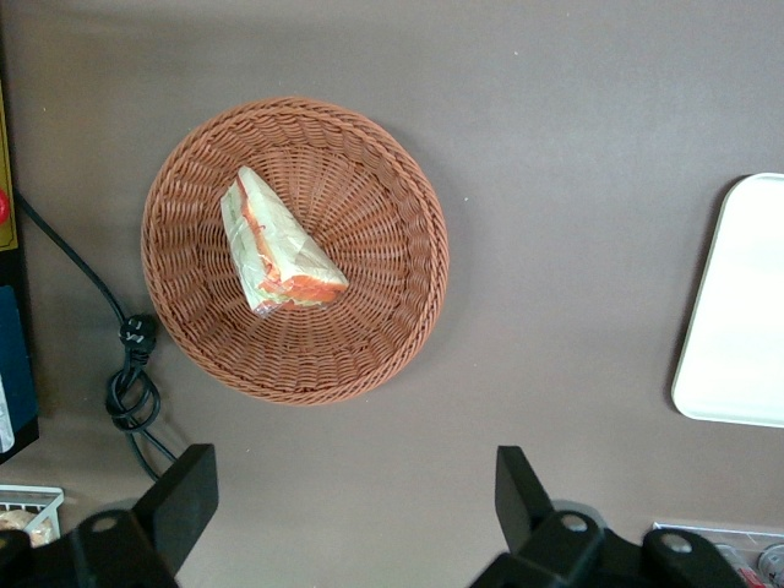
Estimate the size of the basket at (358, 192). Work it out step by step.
Physical size ≈ 28.9 cm
Opposite edges: (295, 98), (295, 403)
Size in the image = 403 - 98 = 305 px
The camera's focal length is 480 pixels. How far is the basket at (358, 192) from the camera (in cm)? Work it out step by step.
Depth = focal length * physical size / size in the image = 480 * 28.9 / 305 = 45.5 cm
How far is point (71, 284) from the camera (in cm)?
51.8
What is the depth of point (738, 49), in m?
0.437
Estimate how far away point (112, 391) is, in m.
0.529
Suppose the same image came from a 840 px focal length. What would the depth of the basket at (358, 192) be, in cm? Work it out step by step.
Depth = focal length * physical size / size in the image = 840 * 28.9 / 305 = 79.6 cm
